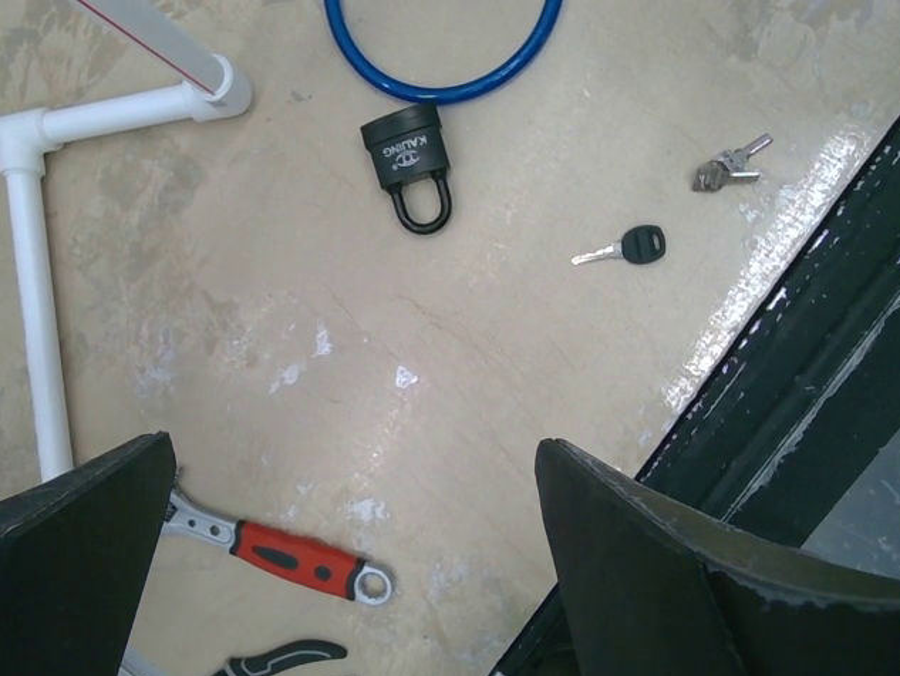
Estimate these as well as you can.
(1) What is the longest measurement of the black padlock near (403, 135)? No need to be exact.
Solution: about 9 centimetres
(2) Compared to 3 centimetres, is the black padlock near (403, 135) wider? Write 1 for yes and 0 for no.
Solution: 1
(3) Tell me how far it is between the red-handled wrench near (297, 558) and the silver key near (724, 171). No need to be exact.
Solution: about 42 centimetres
